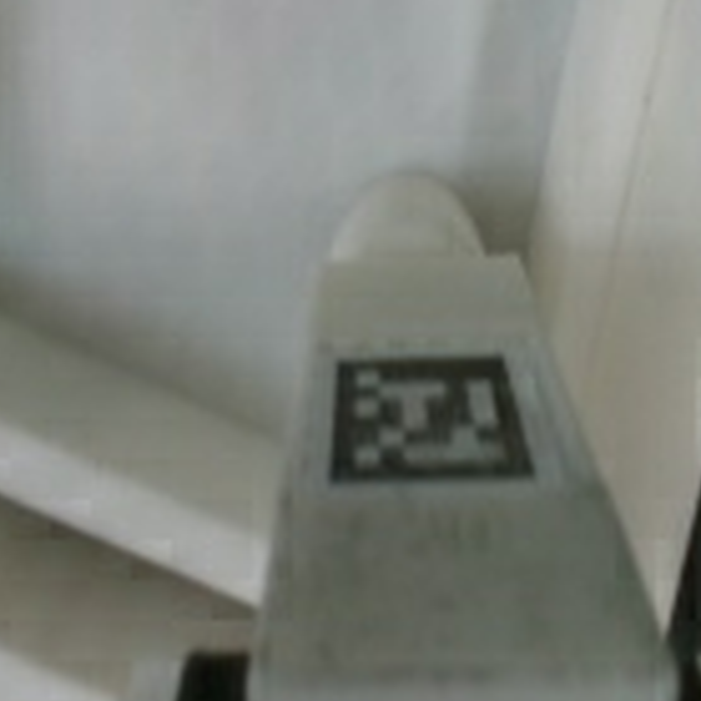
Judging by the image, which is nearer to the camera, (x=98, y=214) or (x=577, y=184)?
(x=577, y=184)

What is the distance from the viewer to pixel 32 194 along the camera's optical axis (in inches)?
5.76

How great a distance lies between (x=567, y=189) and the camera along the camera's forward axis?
126 millimetres

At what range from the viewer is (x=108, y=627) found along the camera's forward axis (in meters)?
0.141

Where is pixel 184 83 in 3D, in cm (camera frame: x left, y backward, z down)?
(3.0, -14.3, -2.7)

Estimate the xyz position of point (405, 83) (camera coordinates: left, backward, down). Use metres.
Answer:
(-0.010, -0.142, -0.027)

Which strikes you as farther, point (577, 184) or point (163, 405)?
point (163, 405)

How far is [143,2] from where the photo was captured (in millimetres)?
141

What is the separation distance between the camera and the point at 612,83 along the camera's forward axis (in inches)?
4.57

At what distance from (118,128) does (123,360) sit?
0.96 inches

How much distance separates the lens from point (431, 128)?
143 millimetres

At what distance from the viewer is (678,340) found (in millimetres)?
122

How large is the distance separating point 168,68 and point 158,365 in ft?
0.103

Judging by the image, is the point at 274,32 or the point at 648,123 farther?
the point at 274,32

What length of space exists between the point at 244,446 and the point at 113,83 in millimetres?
43

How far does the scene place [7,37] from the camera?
0.465ft

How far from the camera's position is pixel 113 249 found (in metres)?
0.148

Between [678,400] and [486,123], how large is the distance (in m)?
0.043

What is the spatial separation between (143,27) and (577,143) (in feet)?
0.248

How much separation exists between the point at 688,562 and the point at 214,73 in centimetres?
10.7

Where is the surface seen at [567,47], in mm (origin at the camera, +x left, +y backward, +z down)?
(-39, -140, -31)
